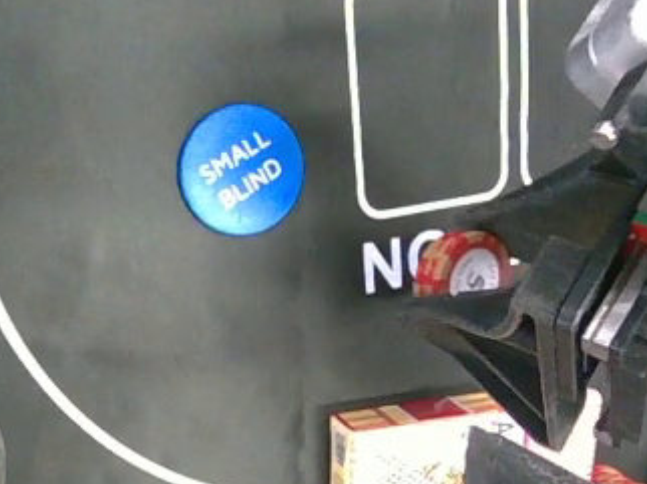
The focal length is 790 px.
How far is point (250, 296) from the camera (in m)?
0.320
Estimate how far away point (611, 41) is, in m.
0.149
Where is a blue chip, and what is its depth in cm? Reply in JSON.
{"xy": [242, 165], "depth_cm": 30.0}
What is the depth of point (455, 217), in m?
0.338
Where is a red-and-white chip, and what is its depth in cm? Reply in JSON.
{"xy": [461, 264], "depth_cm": 30.4}
